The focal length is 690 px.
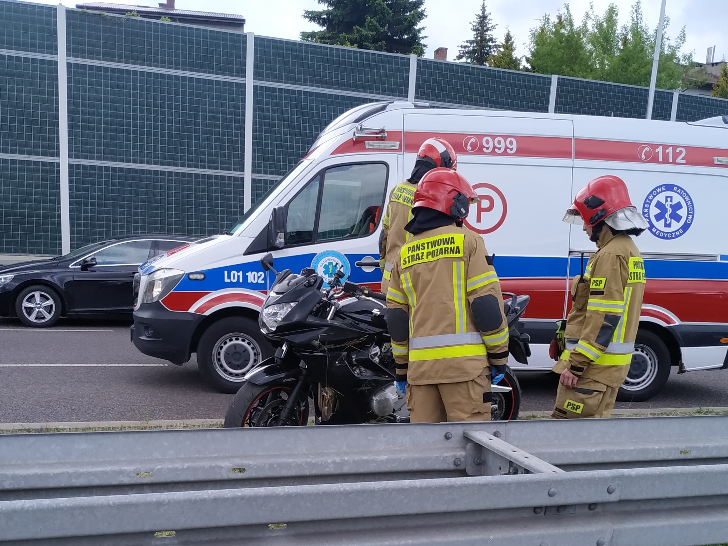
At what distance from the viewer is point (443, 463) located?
2335 mm

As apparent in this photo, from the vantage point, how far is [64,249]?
16.2 meters

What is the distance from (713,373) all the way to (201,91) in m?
12.7

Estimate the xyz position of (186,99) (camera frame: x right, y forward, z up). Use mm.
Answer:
(-4148, 16453, 4086)

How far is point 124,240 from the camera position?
11.7 meters

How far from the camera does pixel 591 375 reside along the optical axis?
3.99 m

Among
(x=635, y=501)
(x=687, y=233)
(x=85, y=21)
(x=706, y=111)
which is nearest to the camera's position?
(x=635, y=501)

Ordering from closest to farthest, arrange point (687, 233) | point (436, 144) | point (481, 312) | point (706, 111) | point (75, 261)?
point (481, 312) → point (436, 144) → point (687, 233) → point (75, 261) → point (706, 111)

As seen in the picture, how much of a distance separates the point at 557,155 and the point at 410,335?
12.9 ft

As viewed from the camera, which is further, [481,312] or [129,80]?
[129,80]

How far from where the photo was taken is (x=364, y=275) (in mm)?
6768

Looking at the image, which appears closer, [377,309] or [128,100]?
[377,309]

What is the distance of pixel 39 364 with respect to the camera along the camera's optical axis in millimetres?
8114

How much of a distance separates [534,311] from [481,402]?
3.47m

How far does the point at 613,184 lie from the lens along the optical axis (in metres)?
3.97

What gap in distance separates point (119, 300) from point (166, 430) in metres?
9.68

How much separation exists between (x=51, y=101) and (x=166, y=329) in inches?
442

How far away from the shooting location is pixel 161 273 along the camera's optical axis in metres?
6.90

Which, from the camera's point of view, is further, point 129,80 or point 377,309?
point 129,80

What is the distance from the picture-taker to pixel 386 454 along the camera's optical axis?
2.30 metres

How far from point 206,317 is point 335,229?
154 centimetres

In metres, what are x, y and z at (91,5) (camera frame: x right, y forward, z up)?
(-15.27, 39.70, 15.07)

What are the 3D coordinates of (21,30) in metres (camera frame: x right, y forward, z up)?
(-7.50, 15.56, 5.32)
